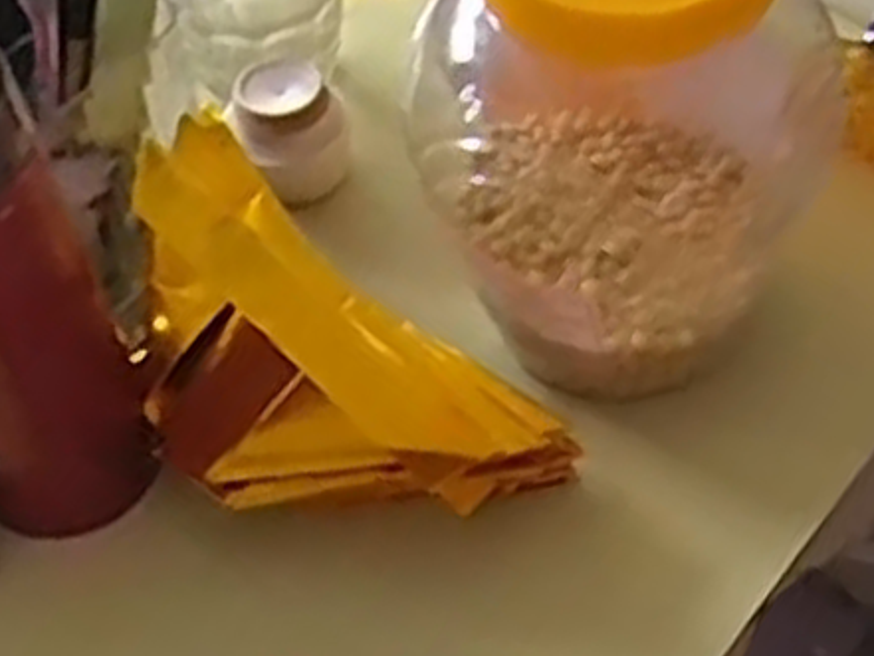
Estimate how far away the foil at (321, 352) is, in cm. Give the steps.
Opposite edges: (146, 142), (536, 490)
Real size: about 18.9 cm
Size in the image = sqrt((536 - 146)^2 + (490 - 142)^2) = 523 px
Focal length: about 1510 px
Distance = focal length * real size / size in the image = 1510 * 18.9 / 523 = 54.6 cm
